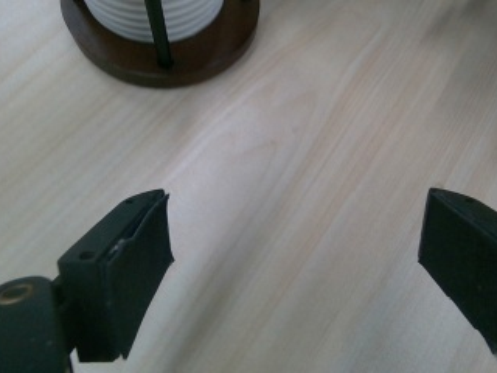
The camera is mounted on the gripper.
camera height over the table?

It's 16 cm up.

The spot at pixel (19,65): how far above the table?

Its height is 0 cm.

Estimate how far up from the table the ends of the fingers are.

The drop is 5 cm.

